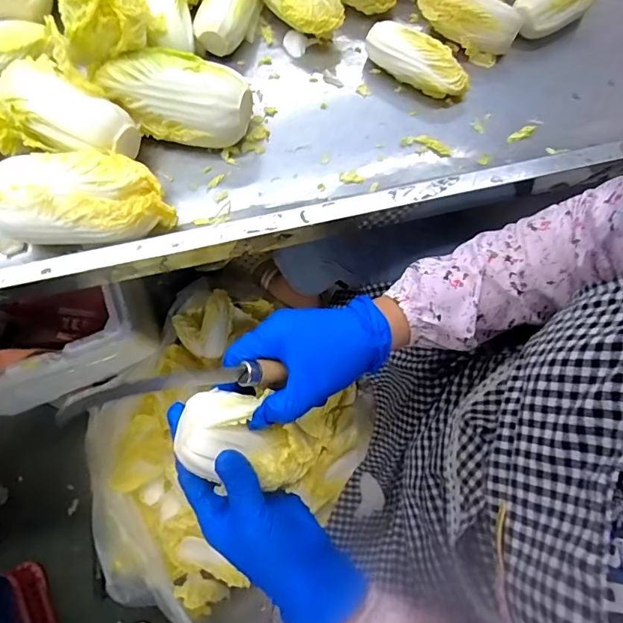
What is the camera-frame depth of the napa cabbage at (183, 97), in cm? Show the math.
Edges: (94, 80), (252, 112)
True size parallel to the image plane ≈ 15.5 cm
Size in pixels = √((252 - 94)² + (112 - 80)²) = 161 px
Focal length ≈ 470 px
Depth = focal length × true size / size in pixels = 470 × 15.5 / 161 = 45.2 cm
